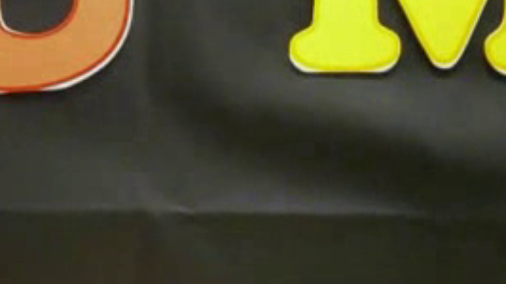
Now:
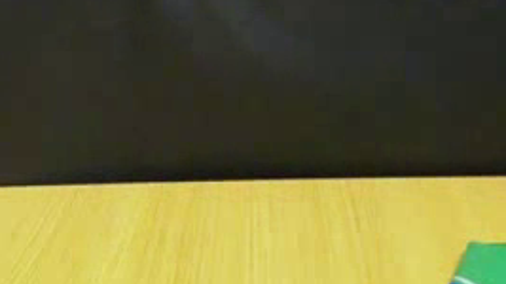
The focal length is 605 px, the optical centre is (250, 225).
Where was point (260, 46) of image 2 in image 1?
[220, 269]
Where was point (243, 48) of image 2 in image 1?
[210, 269]
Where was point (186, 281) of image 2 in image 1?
out of view
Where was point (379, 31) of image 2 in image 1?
[293, 261]
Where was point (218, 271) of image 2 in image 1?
out of view
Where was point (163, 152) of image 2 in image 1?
out of view
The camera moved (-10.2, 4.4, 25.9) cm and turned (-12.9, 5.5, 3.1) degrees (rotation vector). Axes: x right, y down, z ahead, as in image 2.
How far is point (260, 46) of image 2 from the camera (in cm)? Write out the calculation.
In image 1: (220, 269)
Lens distortion: too large to triangulate
Depth: about 37.9 cm
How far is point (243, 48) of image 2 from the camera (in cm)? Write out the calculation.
In image 1: (210, 269)
Lens distortion: too large to triangulate
Depth: about 38.0 cm
